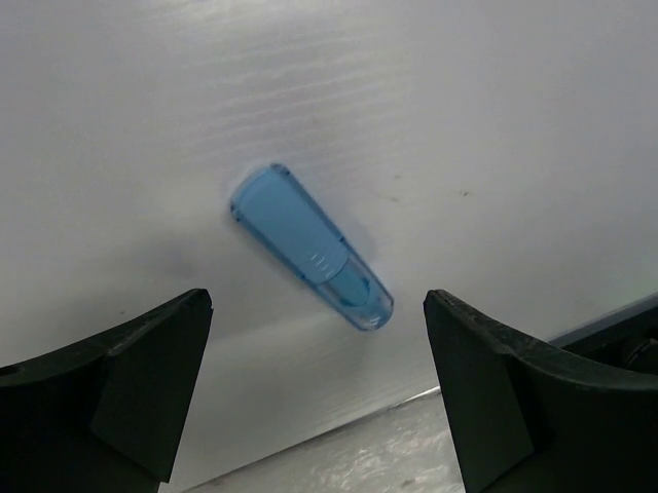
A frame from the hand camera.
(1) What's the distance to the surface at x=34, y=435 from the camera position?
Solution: ~6.3 centimetres
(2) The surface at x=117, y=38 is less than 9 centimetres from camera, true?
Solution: Nope
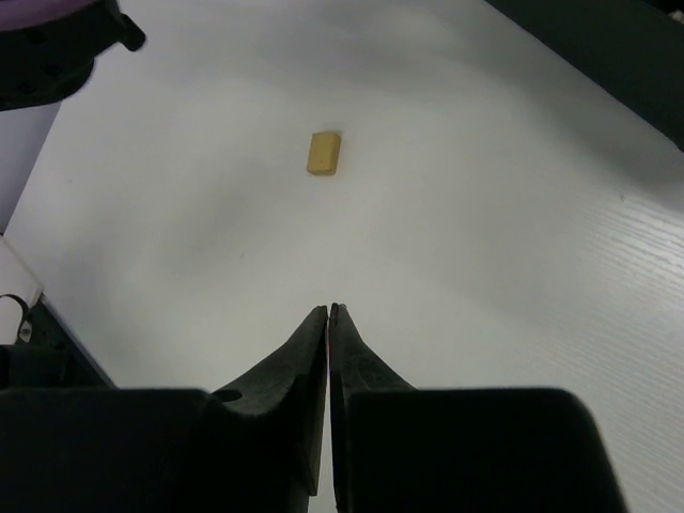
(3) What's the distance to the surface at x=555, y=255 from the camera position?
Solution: ~25.5 centimetres
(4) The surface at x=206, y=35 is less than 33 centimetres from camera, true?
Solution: Nope
